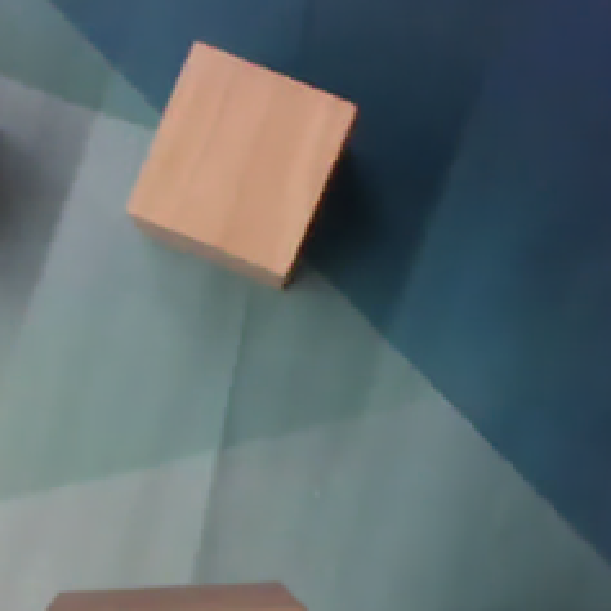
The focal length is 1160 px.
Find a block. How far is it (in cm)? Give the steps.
Pixel: (251, 132)
Edge pixels: (202, 254), (277, 73)
Apparent size = sqrt((277 - 202)^2 + (254 - 73)^2) = 196 px
Actual size: about 6.3 cm
Distance = focal length * actual size / apparent size = 1160 * 6.3 / 196 = 37.3 cm
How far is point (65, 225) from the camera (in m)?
0.435
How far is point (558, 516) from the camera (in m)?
0.433
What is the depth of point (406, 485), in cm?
43.4
